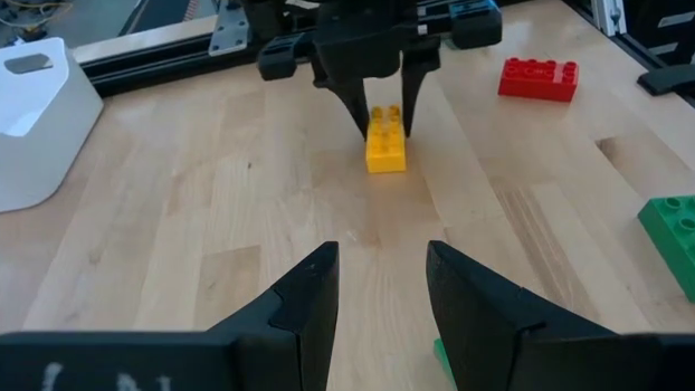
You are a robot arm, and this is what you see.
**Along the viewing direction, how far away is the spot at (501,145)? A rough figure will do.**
roughly 12 inches

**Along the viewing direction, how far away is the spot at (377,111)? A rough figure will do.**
roughly 13 inches

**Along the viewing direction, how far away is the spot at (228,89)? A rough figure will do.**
roughly 17 inches

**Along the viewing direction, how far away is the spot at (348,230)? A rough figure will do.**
roughly 11 inches

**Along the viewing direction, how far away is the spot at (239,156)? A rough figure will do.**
roughly 14 inches

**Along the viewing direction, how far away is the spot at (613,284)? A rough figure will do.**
roughly 9 inches

